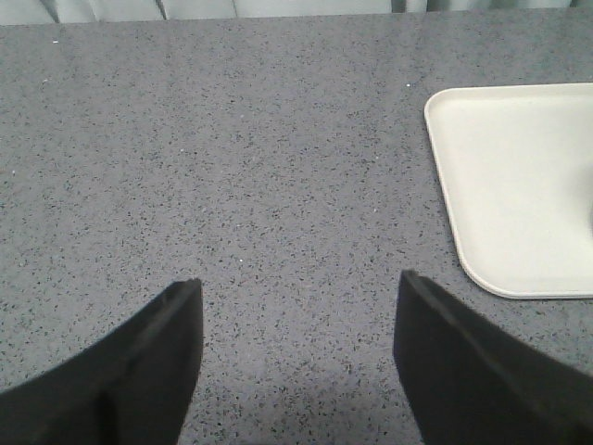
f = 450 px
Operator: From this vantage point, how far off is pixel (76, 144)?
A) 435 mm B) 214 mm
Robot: A)
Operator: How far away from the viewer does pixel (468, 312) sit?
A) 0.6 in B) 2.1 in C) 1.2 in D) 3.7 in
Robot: D)
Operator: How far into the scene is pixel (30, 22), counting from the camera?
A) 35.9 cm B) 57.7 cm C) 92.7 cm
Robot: B)
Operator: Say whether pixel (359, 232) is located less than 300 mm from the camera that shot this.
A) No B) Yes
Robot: A)
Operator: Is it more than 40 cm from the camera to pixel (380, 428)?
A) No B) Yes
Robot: A)
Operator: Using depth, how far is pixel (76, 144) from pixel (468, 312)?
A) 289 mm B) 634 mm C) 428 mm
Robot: C)
